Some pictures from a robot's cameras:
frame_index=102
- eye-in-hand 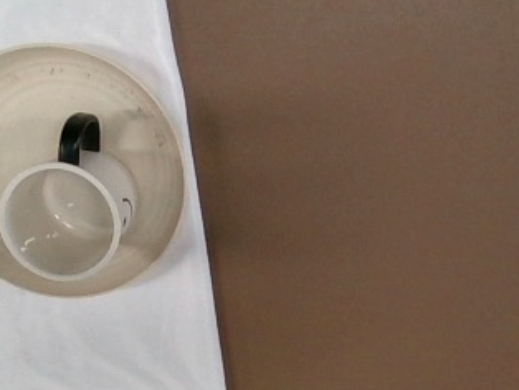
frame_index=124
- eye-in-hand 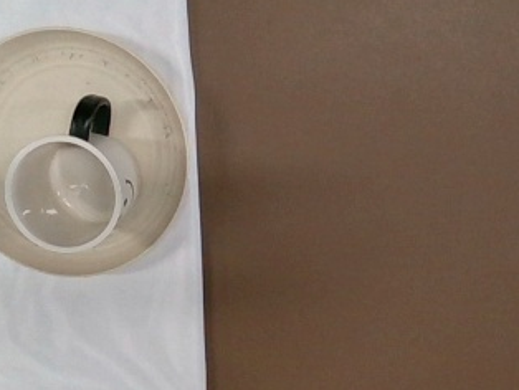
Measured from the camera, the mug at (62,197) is 60.8 cm away.
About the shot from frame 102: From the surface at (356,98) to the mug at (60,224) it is 28.9 cm.
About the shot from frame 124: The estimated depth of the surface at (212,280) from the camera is 62.8 cm.
